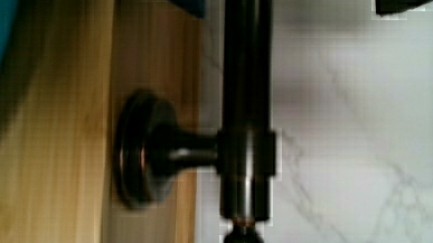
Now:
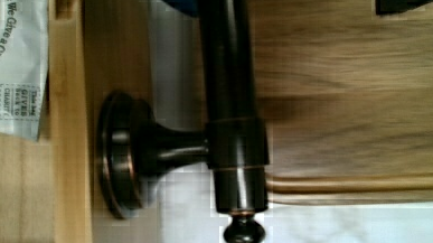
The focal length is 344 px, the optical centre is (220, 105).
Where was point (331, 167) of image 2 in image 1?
out of view
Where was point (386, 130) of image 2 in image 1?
out of view
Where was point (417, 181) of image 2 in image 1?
out of view
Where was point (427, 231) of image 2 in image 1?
out of view
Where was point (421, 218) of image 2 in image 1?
out of view
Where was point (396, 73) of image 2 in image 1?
out of view
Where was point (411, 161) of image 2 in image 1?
out of view
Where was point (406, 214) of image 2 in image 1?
out of view
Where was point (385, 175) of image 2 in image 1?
out of view
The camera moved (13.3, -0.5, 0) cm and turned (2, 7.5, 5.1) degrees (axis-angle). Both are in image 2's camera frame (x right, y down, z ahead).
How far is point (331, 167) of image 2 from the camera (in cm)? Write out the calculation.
Same point in image 1: out of view, so can't triangulate
Estimated depth ≈ 20.5 cm
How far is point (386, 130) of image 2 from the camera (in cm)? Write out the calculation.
Same point in image 1: out of view, so can't triangulate
Estimated depth ≈ 20.4 cm
